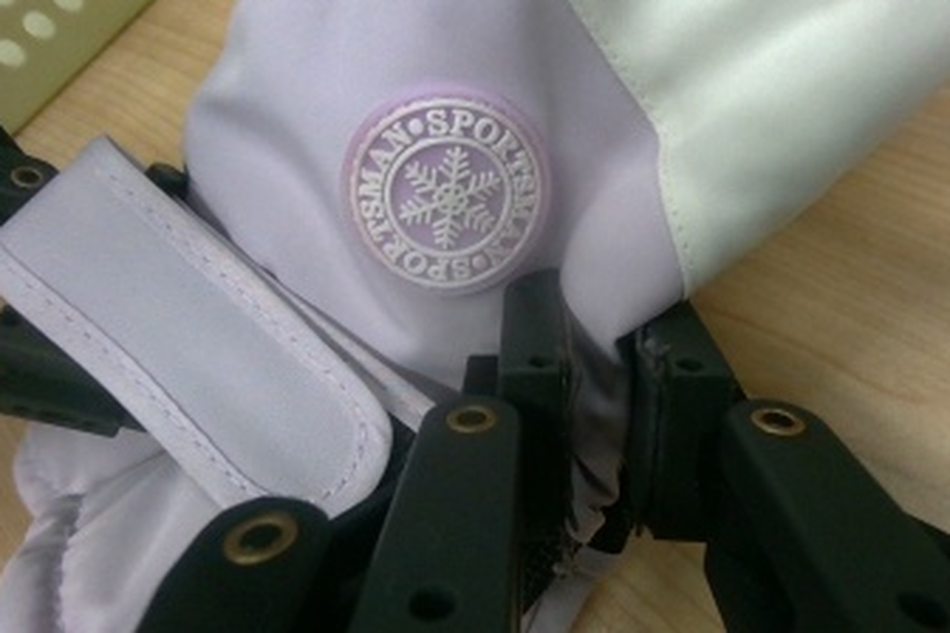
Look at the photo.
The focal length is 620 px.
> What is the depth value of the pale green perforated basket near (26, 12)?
Around 22.6 cm
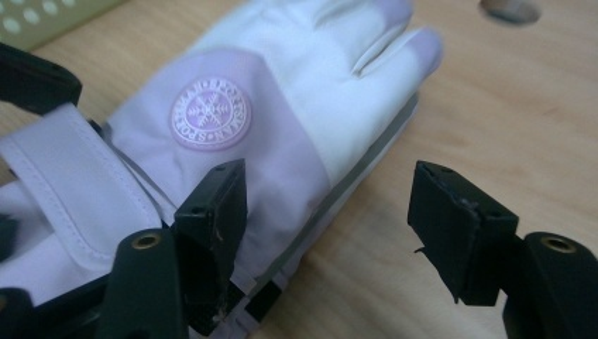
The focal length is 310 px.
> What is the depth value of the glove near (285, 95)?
Around 10.2 cm
